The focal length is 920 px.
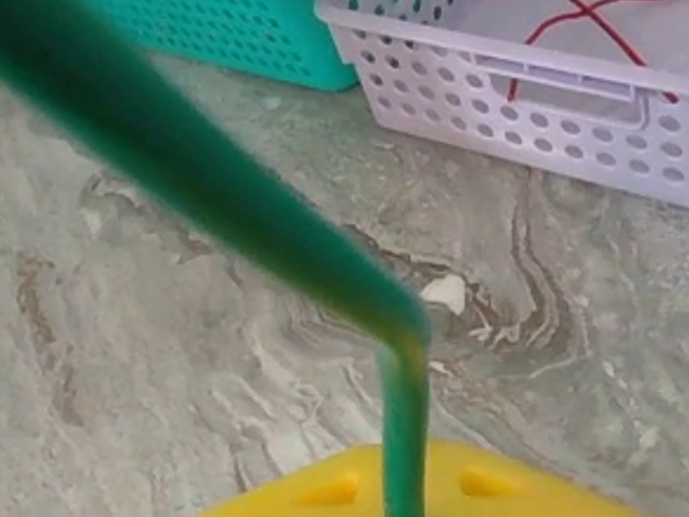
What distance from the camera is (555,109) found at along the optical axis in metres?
0.38

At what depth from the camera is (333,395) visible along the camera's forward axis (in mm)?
377

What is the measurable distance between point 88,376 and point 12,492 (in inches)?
2.18

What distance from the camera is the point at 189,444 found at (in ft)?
1.25

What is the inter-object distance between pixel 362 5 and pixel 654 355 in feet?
0.70

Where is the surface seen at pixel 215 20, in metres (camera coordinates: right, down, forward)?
(-0.069, -0.129, 0.491)

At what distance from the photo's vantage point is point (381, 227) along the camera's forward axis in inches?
16.92

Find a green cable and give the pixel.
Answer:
(17, 36)

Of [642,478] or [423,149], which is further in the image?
[423,149]

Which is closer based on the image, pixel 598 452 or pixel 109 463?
pixel 598 452

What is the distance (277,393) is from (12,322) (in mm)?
151

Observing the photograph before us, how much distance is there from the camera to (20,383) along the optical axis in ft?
1.40

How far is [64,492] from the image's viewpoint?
383 millimetres

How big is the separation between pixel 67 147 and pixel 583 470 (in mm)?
353

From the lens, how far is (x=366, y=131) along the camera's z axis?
0.48m

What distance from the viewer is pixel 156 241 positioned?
18.31 inches

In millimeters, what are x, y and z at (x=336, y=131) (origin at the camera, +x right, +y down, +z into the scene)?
(-4, -68, 486)

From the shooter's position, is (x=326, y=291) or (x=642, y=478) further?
(x=642, y=478)
